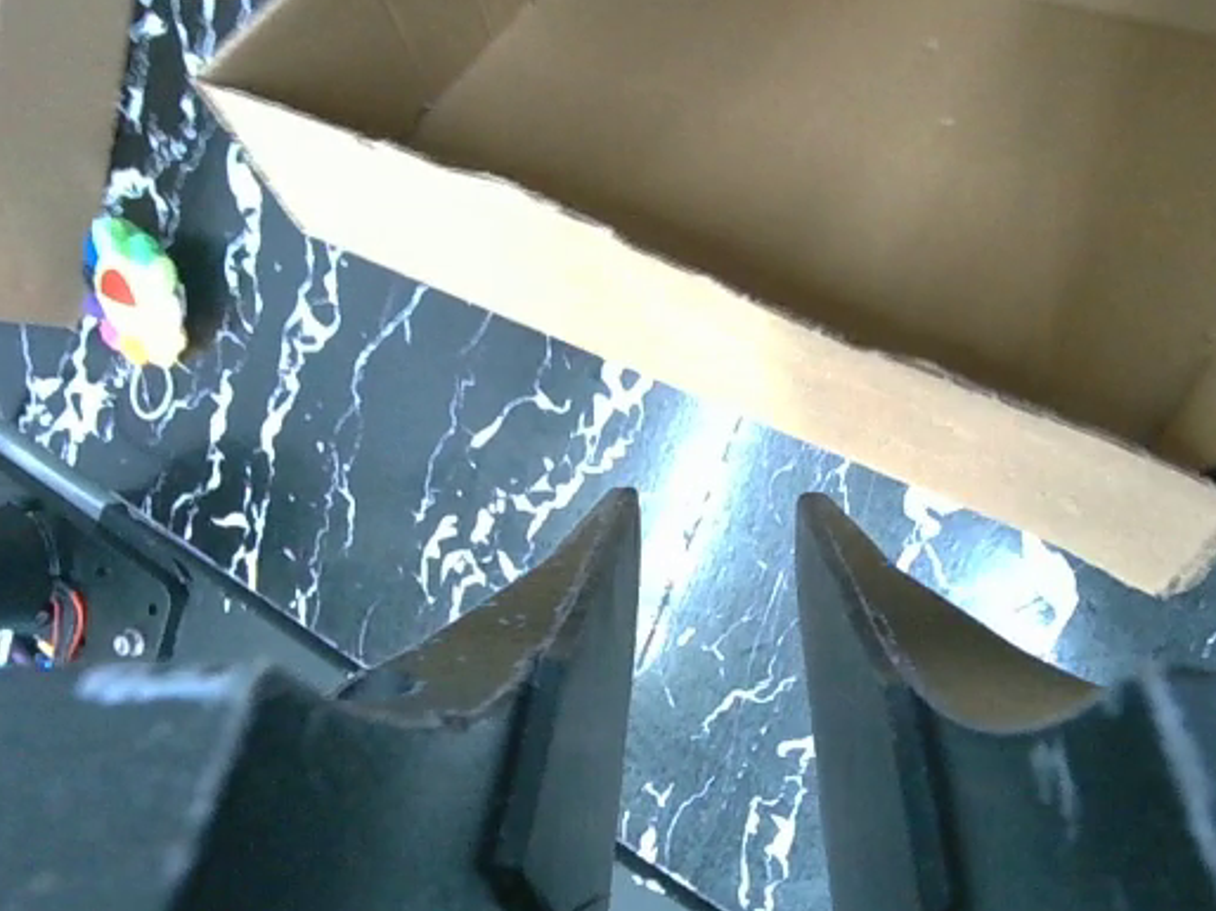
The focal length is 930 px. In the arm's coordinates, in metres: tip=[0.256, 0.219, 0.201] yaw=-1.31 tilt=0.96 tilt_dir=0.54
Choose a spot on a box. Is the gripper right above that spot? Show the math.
Box: pixel (997, 214)
Spot straight below the gripper: (924, 462)
Offset right in the image ≈ 0.032 m
Offset up in the image ≈ 0.070 m
Image right, in the arm's axes = (cos(yaw), sin(yaw)) = (cos(-1.31), sin(-1.31)) = (0.258, -0.966)
Image up, in the arm's axes = (-sin(yaw), cos(yaw)) = (0.966, 0.258)
Move = offset right · image right + offset up · image up = 0.032 · (0.258, -0.966) + 0.070 · (0.966, 0.258) = (0.076, -0.013) m
Target = tip + move = (0.256, 0.219) + (0.076, -0.013) = (0.332, 0.206) m
Distance to move = √(0.076² + (-0.013)²) = 0.077 m
Lined up (within 0.02 m)? 0.077 ≥ 0.02, so no
